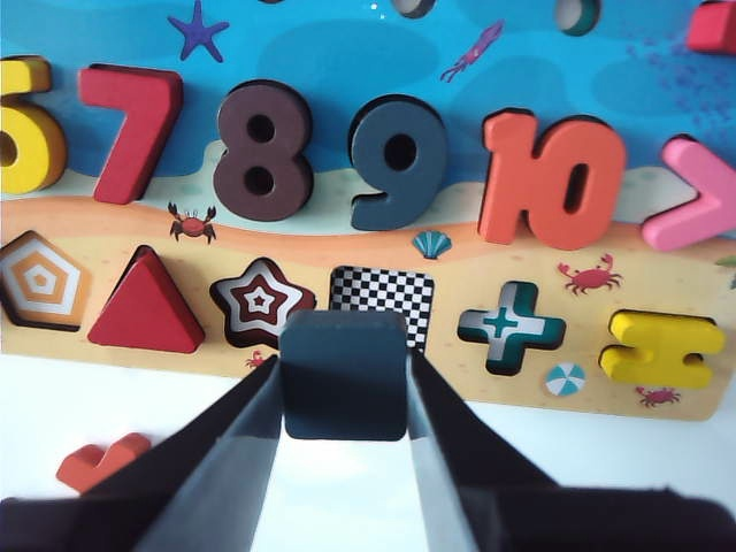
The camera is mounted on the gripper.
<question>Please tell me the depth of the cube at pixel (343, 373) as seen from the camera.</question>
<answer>About 0.116 meters.</answer>
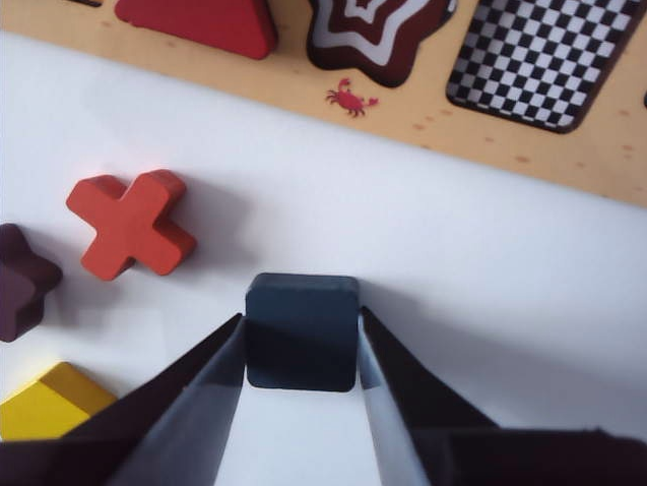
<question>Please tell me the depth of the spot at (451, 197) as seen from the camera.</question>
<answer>About 0.129 meters.</answer>
